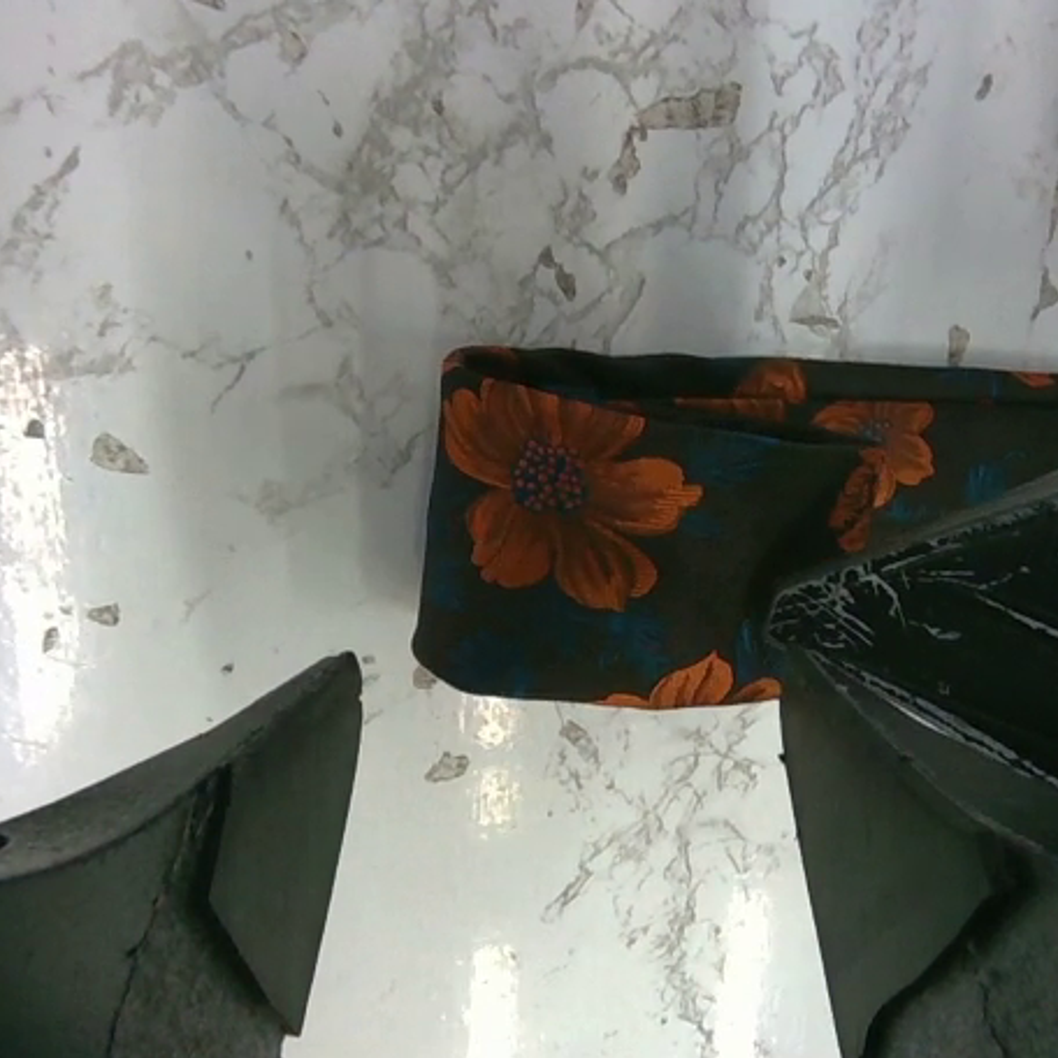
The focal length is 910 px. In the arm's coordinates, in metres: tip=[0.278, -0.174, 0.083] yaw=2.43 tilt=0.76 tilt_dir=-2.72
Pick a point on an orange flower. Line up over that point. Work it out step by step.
Orange flower: pixel (558, 511)
Where the gripper would land: (513, 628)
Gap right in the image ≈ 0.007 m
Gap up in the image ≈ 0.023 m
Image right, in the arm's axes = (cos(yaw), sin(yaw)) = (cos(2.43), sin(2.43)) = (-0.757, 0.653)
Image up, in the arm's axes = (-sin(yaw), cos(yaw)) = (-0.653, -0.757)
Move = gap right × image right + gap up × image up = 0.007 × (-0.757, 0.653) + 0.023 × (-0.653, -0.757) = (-0.020, -0.013) m
Target = tip + move = (0.278, -0.174) + (-0.020, -0.013) = (0.258, -0.187) m
Distance to move = √((-0.020)² + (-0.013)²) = 0.024 m
Lined up to begin with (within 0.02 m)? 0.024 ≥ 0.02, so no
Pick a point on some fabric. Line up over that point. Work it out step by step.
Fabric: pixel (625, 504)
Where the gripper would land: (513, 628)
Gap right in the image ≈ 0.019 m
Gap up in the image ≈ 0.024 m
Image right, in the arm's axes = (cos(yaw), sin(yaw)) = (cos(2.43), sin(2.43)) = (-0.757, 0.653)
Image up, in the arm's axes = (-sin(yaw), cos(yaw)) = (-0.653, -0.757)
Move = gap right × image right + gap up × image up = 0.019 × (-0.757, 0.653) + 0.024 × (-0.653, -0.757) = (-0.030, -0.006) m
Target = tip + move = (0.278, -0.174) + (-0.030, -0.006) = (0.248, -0.180) m
Distance to move = √((-0.030)² + (-0.006)²) = 0.031 m
Lined up to begin with (within 0.02 m)? 0.031 ≥ 0.02, so no
